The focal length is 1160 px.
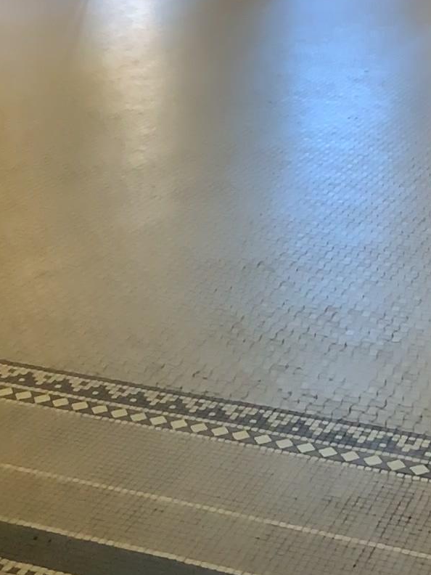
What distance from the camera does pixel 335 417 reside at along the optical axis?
10.5ft

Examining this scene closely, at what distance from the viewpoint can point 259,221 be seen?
4.69 metres

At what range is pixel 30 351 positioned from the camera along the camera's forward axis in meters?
3.68

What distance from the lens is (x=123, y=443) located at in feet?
10.3

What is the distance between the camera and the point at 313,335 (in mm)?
3696

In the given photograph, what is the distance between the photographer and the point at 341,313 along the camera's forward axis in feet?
12.6

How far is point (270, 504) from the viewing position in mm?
2831

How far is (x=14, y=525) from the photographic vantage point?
280 centimetres

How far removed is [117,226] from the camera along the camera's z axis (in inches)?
185
